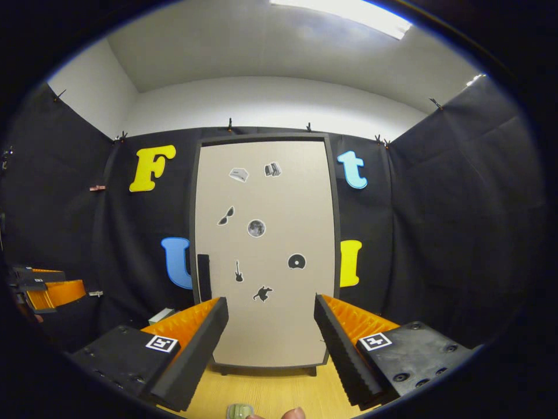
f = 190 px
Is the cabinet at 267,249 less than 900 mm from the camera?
yes

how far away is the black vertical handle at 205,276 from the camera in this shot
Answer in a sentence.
It's about 409 mm away.

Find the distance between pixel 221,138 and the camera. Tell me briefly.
Approximately 505 mm.

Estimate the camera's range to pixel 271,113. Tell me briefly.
Maybe 1379 mm.

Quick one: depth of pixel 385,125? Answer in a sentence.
I'd estimate 1628 mm.

